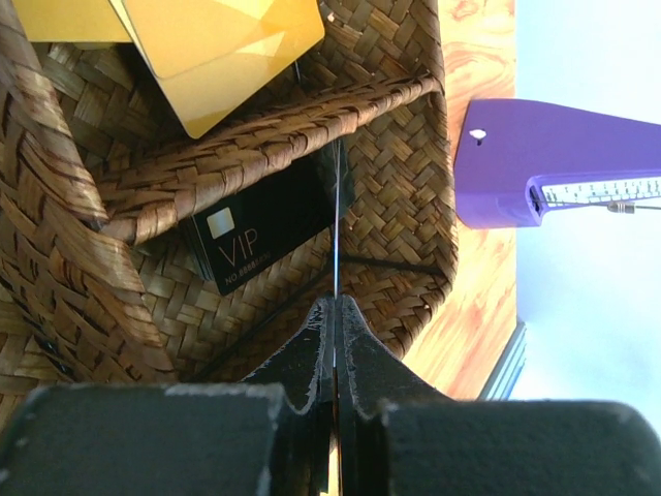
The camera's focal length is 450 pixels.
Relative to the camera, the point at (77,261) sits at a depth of 80mm.
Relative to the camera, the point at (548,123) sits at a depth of 377mm.
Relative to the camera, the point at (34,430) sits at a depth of 31mm.
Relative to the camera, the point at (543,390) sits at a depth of 749mm.
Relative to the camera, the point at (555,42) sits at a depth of 531mm.
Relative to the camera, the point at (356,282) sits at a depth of 228mm.
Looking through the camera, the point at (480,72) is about 436mm away.
